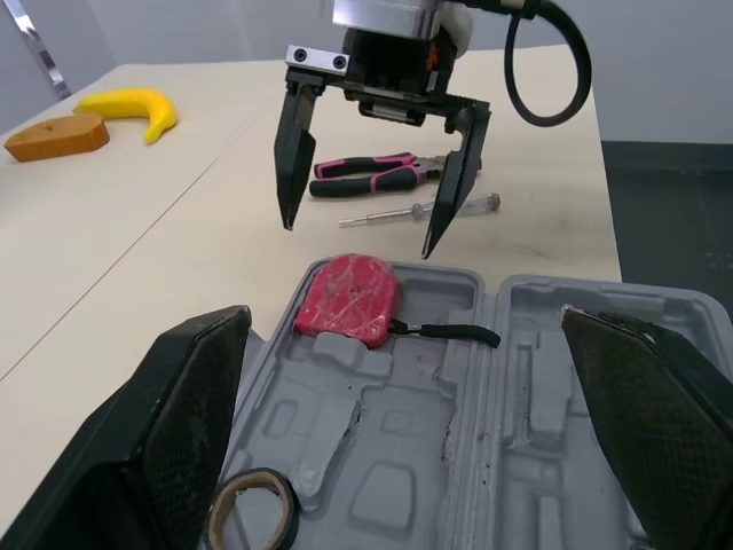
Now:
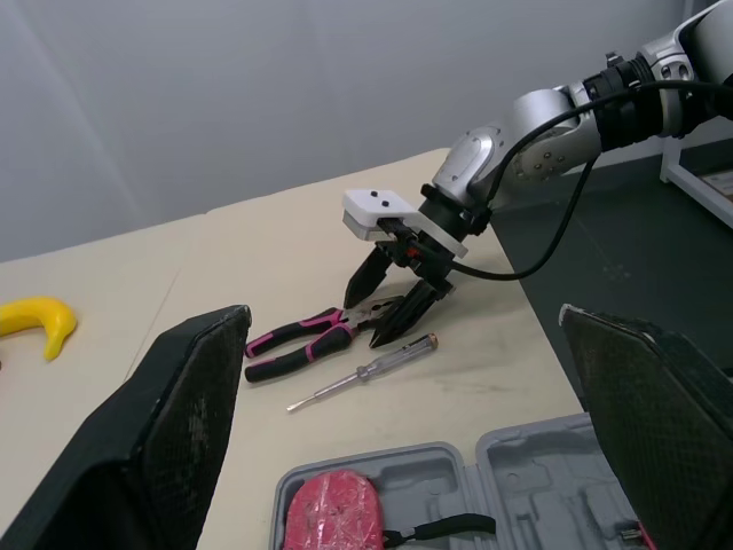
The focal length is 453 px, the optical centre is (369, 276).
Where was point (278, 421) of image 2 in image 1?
[328, 229]
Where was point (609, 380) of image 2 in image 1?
on the gripper
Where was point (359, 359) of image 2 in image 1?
[418, 200]
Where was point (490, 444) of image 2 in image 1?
[518, 283]
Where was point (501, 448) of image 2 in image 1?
[526, 291]
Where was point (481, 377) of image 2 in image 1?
[531, 242]
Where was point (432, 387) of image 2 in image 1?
[479, 238]
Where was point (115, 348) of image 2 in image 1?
[204, 146]
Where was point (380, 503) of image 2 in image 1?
[397, 304]
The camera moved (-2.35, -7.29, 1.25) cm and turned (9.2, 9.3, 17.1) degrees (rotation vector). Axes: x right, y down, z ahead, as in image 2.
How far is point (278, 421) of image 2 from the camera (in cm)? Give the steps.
Match in image 1: (328, 229)
Lens distortion: small
Without the rotation = (328, 229) rotated by (-9.2, -9.3, -17.1) degrees = (252, 326)
Disparity in y = 326 - 421 = -95 px
Pixels from centre = 326 - 276 = 50 px
Depth = (focal length * move down - pixels from centre * move ahead) / disparity = (453 * (-7.29) - 50 * 1.25) / (-95) = (-3302.37 - 62.5) / (-95) = -3364.87 / (-95) = 35.4 cm
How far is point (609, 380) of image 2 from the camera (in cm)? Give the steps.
Match in image 1: it moves with the camera, so can't triangulate
Depth ~ 8.4 cm
